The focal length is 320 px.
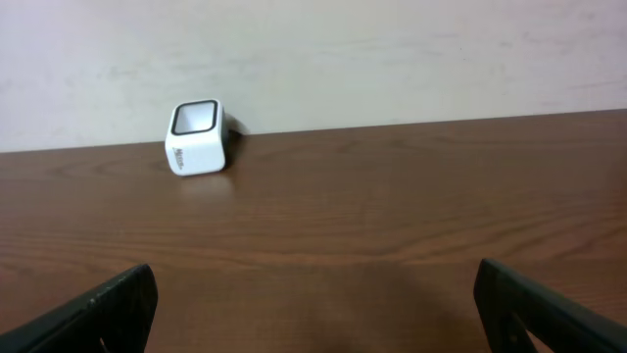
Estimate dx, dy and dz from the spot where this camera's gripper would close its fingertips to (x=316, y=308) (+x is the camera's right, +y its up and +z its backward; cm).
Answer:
(0.6, -8.0, -17.8)

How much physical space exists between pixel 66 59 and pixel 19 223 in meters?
0.314

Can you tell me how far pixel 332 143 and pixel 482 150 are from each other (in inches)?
9.18

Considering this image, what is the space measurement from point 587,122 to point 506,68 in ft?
0.525

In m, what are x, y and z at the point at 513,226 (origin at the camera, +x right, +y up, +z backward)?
(0.214, -0.054, -0.332)

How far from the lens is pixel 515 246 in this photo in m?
0.308

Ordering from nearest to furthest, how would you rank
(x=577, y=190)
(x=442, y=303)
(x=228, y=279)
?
(x=442, y=303)
(x=228, y=279)
(x=577, y=190)

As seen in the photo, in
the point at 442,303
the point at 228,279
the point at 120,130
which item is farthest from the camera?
the point at 120,130

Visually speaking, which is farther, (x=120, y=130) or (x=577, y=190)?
(x=120, y=130)

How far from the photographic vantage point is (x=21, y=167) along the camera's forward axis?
1.999 feet

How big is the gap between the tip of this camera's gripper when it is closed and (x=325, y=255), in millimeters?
236

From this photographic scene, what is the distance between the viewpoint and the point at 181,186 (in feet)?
1.561

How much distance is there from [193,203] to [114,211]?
0.373 feet

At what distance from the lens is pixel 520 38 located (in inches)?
20.11

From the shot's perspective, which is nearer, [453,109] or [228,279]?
[228,279]

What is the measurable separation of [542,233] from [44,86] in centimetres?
83.2

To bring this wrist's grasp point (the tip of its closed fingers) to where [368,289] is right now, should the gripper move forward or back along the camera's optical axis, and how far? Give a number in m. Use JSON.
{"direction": "forward", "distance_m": 0.189}

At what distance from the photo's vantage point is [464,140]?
0.509 m

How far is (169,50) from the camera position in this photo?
55.5cm

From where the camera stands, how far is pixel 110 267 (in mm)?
343

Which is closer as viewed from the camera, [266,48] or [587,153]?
[587,153]

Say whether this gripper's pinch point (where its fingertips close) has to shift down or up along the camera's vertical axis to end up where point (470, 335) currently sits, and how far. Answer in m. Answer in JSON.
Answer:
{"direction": "down", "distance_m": 0.086}

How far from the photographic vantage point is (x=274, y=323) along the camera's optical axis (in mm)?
265

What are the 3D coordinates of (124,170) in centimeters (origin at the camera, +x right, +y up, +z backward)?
(-32.1, 0.9, -54.7)

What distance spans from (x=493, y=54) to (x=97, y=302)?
619 mm

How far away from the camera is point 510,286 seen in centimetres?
8.0

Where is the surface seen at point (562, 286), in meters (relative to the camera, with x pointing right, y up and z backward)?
(0.212, -0.094, -0.265)
